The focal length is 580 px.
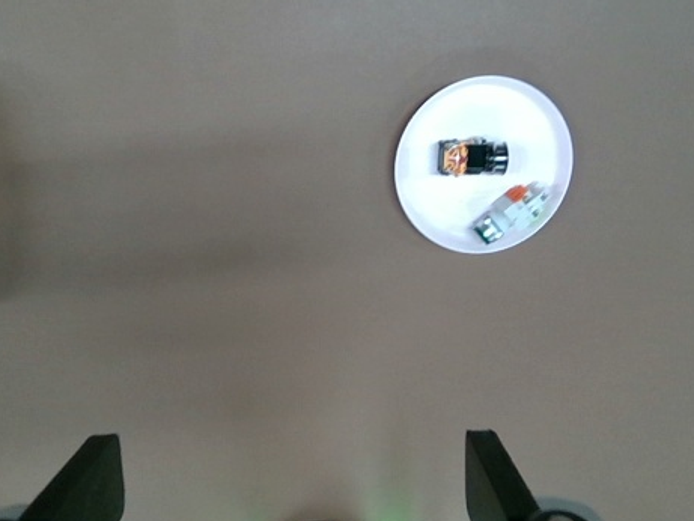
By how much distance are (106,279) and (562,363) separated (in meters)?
0.532

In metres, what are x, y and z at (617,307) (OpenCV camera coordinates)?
(0.312, 0.054, 0.679)

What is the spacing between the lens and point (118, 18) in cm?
54.7

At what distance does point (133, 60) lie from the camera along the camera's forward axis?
56.0cm

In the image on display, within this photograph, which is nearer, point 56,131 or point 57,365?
point 56,131

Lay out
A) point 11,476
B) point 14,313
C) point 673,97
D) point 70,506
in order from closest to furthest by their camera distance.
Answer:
point 70,506 < point 673,97 < point 14,313 < point 11,476

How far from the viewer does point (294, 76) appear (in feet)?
1.885

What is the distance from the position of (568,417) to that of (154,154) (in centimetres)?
57.3

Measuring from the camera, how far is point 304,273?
64.4cm

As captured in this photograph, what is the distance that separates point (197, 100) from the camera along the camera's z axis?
57.6 centimetres

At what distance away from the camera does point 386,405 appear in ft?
2.313

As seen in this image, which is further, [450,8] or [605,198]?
[605,198]

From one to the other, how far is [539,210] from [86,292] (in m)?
0.496

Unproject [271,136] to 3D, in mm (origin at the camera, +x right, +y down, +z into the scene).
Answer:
(-77, -128, 593)

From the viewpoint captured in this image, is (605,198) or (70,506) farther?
(605,198)

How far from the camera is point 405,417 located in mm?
712

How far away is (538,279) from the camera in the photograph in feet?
2.171

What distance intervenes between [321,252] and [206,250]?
0.124m

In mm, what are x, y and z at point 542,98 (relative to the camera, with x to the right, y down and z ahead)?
(198, -164, 586)

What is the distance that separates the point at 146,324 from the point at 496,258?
1.304 feet

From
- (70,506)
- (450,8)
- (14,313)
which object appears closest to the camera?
(70,506)

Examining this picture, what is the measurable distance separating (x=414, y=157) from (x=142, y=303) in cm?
33.9

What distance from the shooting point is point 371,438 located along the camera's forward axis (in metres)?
0.720
